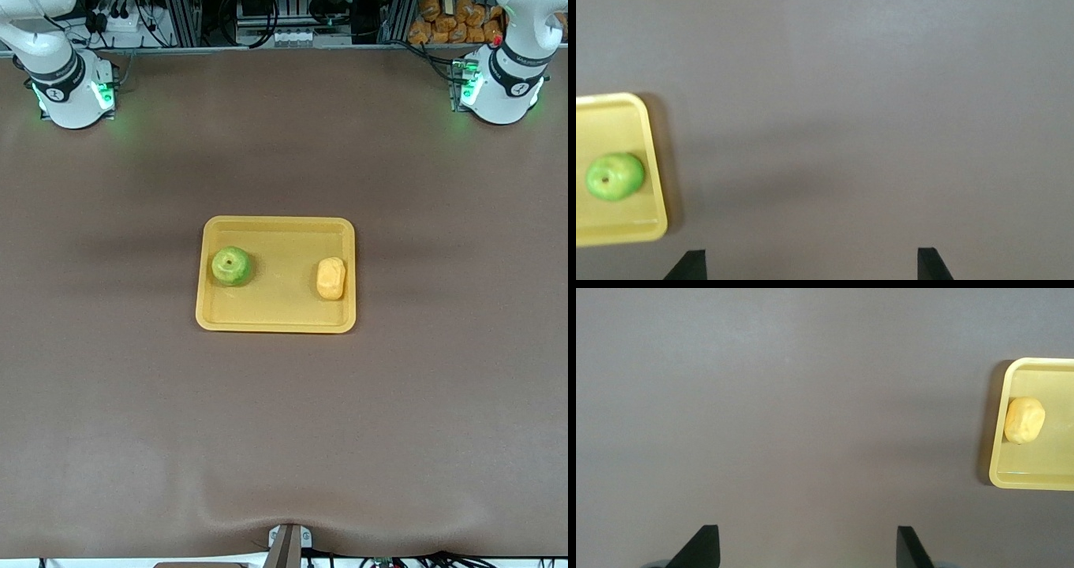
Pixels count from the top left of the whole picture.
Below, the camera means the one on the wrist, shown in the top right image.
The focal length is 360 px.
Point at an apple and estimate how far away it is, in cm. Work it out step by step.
Pixel: (616, 175)
Edge pixels: (615, 153), (615, 201)
Size in pixels = 201 - 153 = 48 px
Physical size: about 7.7 cm
Distance from the camera = focal length * physical size / size in pixels = 360 * 7.7 / 48 = 57.8 cm
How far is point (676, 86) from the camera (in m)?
0.615
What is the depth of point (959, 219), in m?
0.637
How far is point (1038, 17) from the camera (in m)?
0.575
